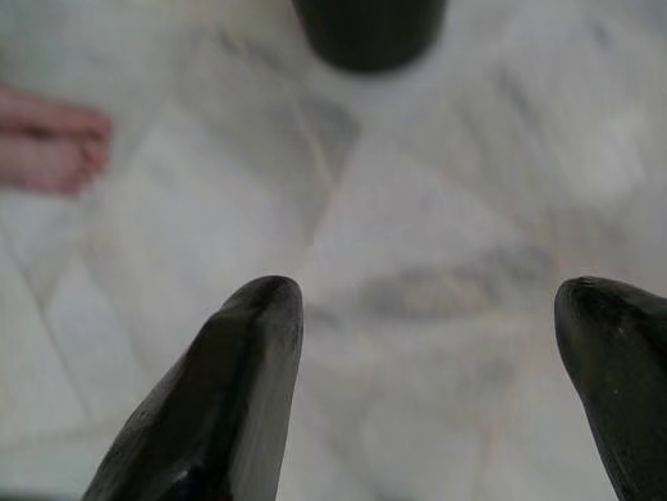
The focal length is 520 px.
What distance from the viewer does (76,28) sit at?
3.099 ft

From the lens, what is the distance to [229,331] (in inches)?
2.79

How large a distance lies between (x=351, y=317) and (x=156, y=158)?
1.372 feet

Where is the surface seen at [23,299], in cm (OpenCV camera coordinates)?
(-46.6, 7.4, 79.9)

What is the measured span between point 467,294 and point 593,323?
0.62 m

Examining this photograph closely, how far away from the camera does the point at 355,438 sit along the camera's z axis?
2.125 ft

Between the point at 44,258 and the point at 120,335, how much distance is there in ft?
0.65

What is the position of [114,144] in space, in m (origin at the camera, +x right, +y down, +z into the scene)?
(-0.357, -0.172, 0.870)

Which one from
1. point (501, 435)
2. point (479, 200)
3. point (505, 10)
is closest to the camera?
point (501, 435)

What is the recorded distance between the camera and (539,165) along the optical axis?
0.74 m

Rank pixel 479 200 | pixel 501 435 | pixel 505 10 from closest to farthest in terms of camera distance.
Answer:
pixel 501 435, pixel 479 200, pixel 505 10

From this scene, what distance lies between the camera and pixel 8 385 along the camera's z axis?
0.75 m

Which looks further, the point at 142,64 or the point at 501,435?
the point at 142,64

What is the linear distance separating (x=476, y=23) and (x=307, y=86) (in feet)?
0.96

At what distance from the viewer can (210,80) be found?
2.887 feet

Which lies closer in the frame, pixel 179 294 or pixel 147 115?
pixel 179 294

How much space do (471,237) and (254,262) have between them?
312 millimetres

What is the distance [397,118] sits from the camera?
81.0 centimetres

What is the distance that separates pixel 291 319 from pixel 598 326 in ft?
0.17

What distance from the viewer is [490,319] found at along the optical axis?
671 mm

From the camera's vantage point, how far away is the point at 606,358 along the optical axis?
0.08 metres

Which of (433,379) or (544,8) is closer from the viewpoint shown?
(433,379)

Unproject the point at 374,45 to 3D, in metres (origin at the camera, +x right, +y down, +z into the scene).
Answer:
(0.061, -0.299, 0.768)
